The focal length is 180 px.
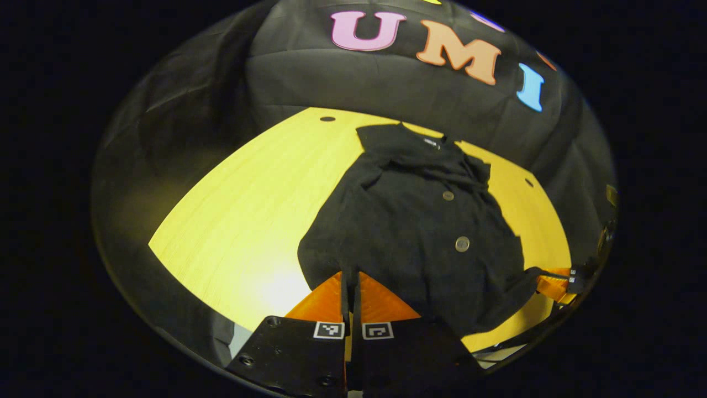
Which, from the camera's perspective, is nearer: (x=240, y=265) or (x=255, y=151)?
(x=240, y=265)

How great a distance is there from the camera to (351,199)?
0.805 feet

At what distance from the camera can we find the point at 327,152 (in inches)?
14.13

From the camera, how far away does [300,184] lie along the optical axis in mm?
280

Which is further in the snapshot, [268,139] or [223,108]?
[223,108]

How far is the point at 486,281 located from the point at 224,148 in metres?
1.037

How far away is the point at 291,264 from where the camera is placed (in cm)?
18.1

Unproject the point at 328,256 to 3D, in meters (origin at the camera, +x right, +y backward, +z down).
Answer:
(-0.027, -0.184, 0.070)

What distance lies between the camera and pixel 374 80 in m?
0.550

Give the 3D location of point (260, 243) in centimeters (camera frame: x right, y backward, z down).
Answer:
(-12.0, -19.7, 6.2)

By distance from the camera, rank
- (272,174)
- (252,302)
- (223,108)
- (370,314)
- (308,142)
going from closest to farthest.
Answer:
1. (370,314)
2. (252,302)
3. (272,174)
4. (308,142)
5. (223,108)

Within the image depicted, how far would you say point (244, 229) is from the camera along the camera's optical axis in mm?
209

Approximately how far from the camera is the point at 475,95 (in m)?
0.475

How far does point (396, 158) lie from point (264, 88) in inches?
31.89

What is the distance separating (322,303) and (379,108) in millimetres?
762

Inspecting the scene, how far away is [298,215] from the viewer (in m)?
0.234

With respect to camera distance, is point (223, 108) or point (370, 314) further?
point (223, 108)

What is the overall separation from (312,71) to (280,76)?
0.165 m

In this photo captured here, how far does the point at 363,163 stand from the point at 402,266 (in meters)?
0.208

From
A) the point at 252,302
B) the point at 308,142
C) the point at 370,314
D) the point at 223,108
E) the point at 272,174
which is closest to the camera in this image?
the point at 370,314

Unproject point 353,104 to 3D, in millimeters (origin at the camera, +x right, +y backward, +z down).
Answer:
(-2, -644, -467)

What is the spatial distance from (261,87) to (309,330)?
1000 mm

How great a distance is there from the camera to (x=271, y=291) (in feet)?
0.503
